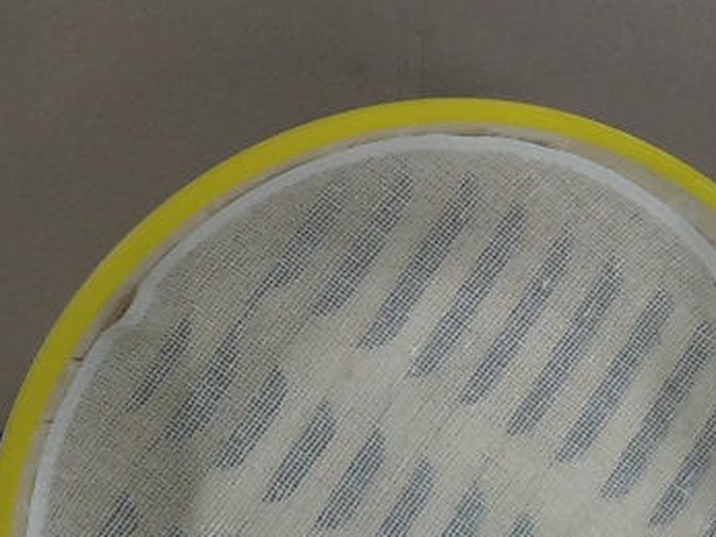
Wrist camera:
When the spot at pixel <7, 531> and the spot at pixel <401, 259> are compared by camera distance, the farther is the spot at pixel <401, 259>.
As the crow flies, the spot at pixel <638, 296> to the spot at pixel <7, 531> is 7.0 inches.
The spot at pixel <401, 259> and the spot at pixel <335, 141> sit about 1.8 inches from each other.
